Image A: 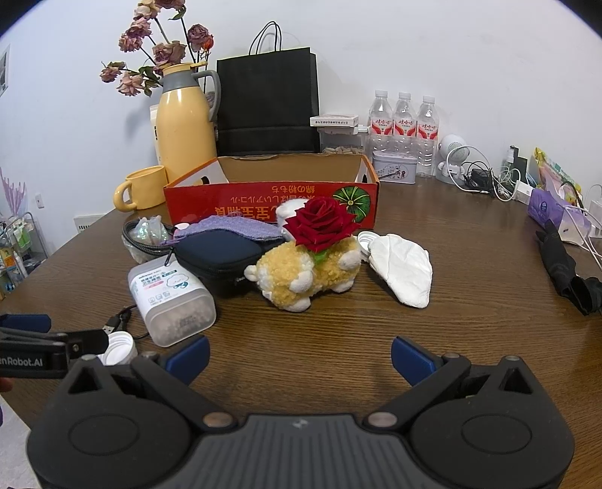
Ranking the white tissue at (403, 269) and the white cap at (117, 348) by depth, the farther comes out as the white tissue.
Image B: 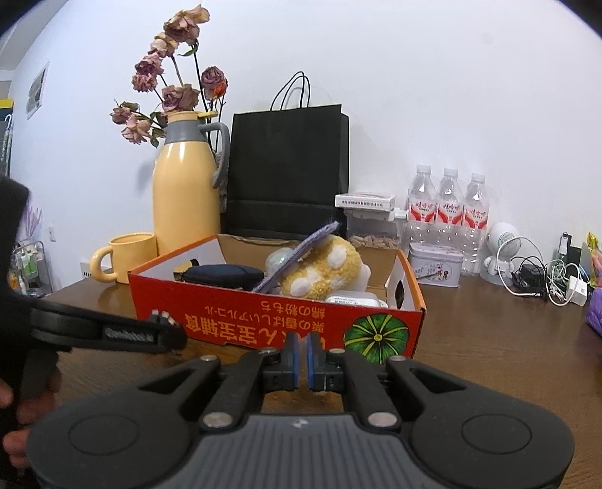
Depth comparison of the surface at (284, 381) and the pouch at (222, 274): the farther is the pouch at (222, 274).
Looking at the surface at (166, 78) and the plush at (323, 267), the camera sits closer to the plush at (323, 267).
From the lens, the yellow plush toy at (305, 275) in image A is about 22.8 centimeters away.
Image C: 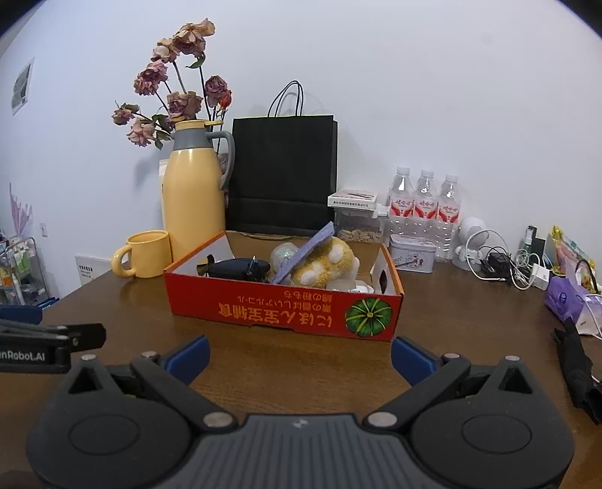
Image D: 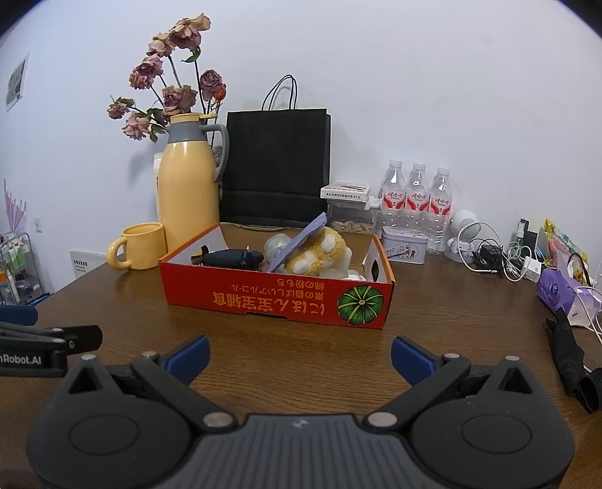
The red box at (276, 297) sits 35.7 centimeters from the camera.
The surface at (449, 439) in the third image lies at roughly 4.4 centimeters from the camera.
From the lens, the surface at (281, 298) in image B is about 24.3 centimeters away.
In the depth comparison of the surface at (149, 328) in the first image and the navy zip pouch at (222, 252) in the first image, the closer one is the surface at (149, 328) in the first image.
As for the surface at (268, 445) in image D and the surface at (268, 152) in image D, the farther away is the surface at (268, 152) in image D.
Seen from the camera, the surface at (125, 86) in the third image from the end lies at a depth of 70.4 centimeters.
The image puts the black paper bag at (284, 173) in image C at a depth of 60.5 centimeters.
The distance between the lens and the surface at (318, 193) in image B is 51.8 centimeters.
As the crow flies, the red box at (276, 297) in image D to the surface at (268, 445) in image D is 31.1 centimeters.
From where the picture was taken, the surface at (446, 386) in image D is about 6.7 centimeters away.
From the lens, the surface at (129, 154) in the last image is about 78.2 centimeters away.
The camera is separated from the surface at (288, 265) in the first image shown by 23.1 centimeters.
